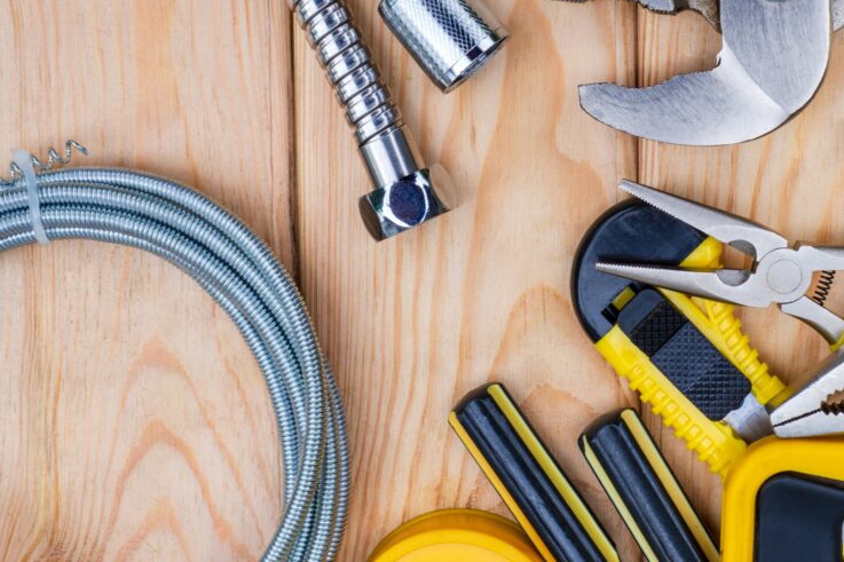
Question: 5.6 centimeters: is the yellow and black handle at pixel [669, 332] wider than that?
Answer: no

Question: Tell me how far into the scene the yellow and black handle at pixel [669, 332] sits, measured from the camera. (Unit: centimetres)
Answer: 31 centimeters

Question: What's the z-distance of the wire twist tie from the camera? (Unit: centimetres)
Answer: 32 centimeters

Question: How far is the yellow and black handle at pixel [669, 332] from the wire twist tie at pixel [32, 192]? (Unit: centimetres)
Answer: 16 centimeters

